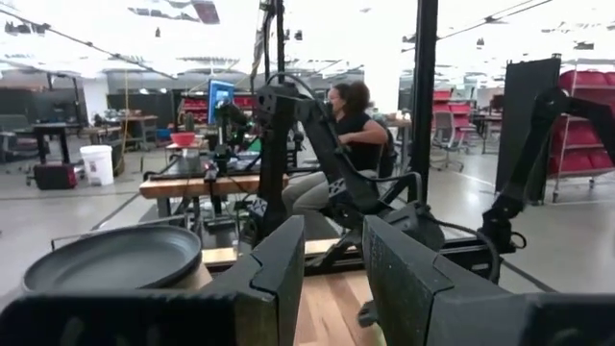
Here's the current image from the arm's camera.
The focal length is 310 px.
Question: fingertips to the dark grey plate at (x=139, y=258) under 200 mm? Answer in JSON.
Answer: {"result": false}

